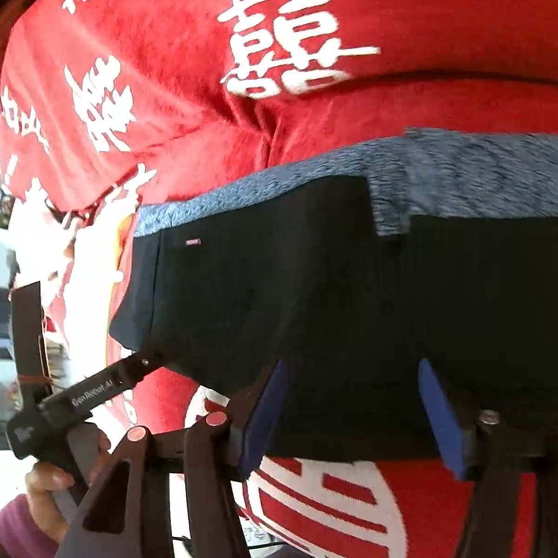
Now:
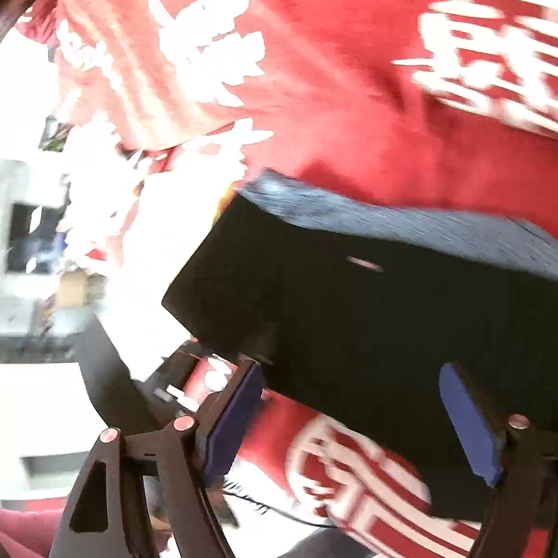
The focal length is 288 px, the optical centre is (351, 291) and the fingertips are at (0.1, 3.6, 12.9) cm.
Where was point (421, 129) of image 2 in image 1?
[248, 127]
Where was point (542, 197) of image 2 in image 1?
[332, 134]
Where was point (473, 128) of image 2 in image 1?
[282, 110]
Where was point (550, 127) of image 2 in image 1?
[318, 76]
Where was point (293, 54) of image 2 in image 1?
[153, 97]
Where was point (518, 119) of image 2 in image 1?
[296, 83]
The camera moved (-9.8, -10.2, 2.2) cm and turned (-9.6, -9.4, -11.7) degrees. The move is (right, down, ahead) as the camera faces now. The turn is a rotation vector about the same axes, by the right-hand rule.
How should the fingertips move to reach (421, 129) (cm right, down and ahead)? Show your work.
Match in image 1: (248, 127)
Lens distortion: too large to triangulate
Estimated depth ~ 23.6 cm
Right of the camera ~ 6.7 cm
Down from the camera ~ -15.3 cm
Offset = (right, down, depth) - fingertips = (6.7, -15.3, 23.6) - (0.1, 3.6, 12.9) = (6.6, -18.9, 10.7) cm
Between the fingers? no
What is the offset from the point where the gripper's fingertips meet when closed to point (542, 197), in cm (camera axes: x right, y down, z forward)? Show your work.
Match in image 1: (332, 134)
Lens distortion: large, but it has little effect on this depth
Corrected for the turn = (332, 134) rotated by (9.6, 9.4, 11.7) degrees = (422, 66)
Disparity in y = 66 - 197 = -131 px
Pixels from centre = 66 - 291 = -225 px
Depth = (focal length * move down - pixels from centre * move ahead) / disparity = (288 * (-10.2) - (-225) * 2.2) / (-131) = (-2937.6 - (-495)) / (-131) = -2442.6 / (-131) = 18.6 cm
Right of the camera ~ 15.5 cm
Down from the camera ~ -7.6 cm
Offset = (right, down, depth) - fingertips = (15.5, -7.6, 18.6) - (0.1, 3.6, 12.9) = (15.4, -11.2, 5.7) cm
Between the fingers? no
